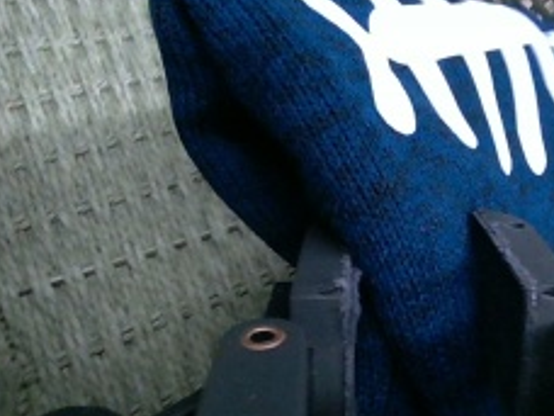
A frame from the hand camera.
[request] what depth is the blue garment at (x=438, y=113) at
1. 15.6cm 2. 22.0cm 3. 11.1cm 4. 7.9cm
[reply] 3
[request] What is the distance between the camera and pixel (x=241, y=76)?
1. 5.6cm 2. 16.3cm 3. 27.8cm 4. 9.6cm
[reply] 4
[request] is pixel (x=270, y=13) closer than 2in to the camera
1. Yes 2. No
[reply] 2
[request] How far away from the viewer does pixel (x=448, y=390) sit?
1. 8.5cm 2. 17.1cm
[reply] 1
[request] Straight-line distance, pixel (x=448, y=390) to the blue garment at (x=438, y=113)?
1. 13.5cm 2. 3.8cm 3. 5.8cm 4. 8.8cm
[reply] 3
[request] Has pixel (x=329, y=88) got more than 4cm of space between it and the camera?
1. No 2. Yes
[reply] 2
